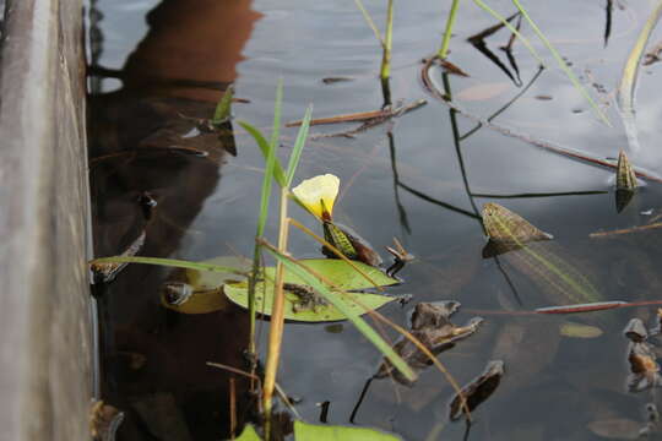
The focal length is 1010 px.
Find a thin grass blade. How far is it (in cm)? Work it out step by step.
Position in the image: (347, 314)
Edges: (266, 248), (414, 376)
Size in pixels = √((414 − 266)² + (376 − 248)²) = 196 px
Real size ≈ 10.1 cm
Depth = focal length × real size ÷ size in pixels = 1010 × 10.1 ÷ 196 = 52.0 cm
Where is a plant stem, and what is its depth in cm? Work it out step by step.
Position in the image: (275, 319)
Edges: (267, 439), (285, 186)
Size in pixels = √((285 − 267)² + (439 − 186)²) = 254 px
Real size ≈ 13.7 cm
Depth = focal length × real size ÷ size in pixels = 1010 × 13.7 ÷ 254 = 54.5 cm
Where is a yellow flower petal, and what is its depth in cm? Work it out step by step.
Position in the image: (318, 194)
Edges: (300, 201), (338, 184)
Size in pixels = √((338 − 300)² + (201 − 184)²) = 42 px
Real size ≈ 2.7 cm
Depth = focal length × real size ÷ size in pixels = 1010 × 2.7 ÷ 42 = 64.9 cm
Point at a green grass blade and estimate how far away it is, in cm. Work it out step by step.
Position in the image: (169, 263)
Edges: (91, 261), (245, 272)
Size in pixels = √((245 − 91)² + (272 − 261)²) = 154 px
Real size ≈ 8.8 cm
Depth = focal length × real size ÷ size in pixels = 1010 × 8.8 ÷ 154 = 57.7 cm
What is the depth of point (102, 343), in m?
0.623
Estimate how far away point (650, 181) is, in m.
0.752
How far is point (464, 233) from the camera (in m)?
0.708
